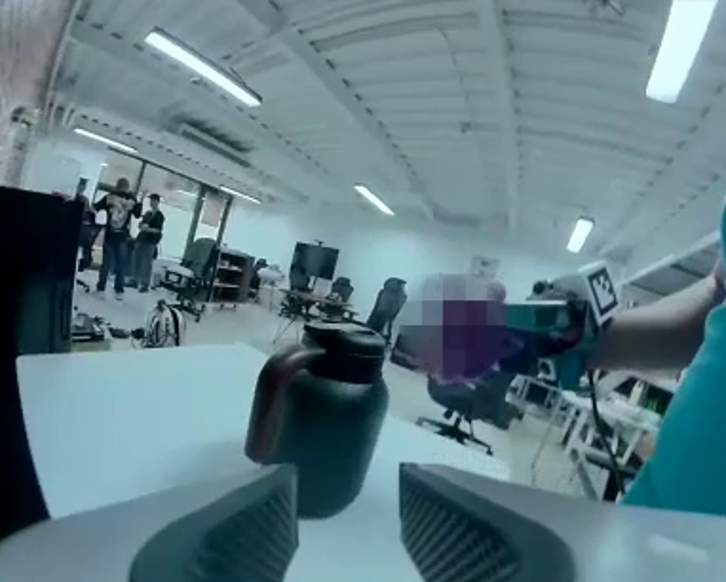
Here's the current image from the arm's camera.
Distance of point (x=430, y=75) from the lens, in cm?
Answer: Roughly 216.8 centimetres
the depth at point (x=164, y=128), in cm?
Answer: Roughly 350.5 centimetres
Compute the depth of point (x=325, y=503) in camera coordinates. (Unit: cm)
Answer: Roughly 28.1 centimetres
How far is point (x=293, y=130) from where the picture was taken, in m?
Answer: Roughly 3.637 metres
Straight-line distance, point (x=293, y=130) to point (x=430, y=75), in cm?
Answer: Roughly 212.2 centimetres
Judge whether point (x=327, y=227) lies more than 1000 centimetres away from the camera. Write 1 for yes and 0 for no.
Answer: 0
